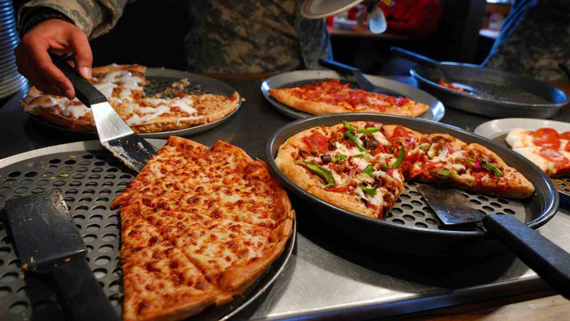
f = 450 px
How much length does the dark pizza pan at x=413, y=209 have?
Approx. 12.7 inches.

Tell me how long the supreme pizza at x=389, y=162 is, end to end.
Approx. 13.7 inches.

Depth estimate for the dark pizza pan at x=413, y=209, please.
Approx. 21.8 inches.

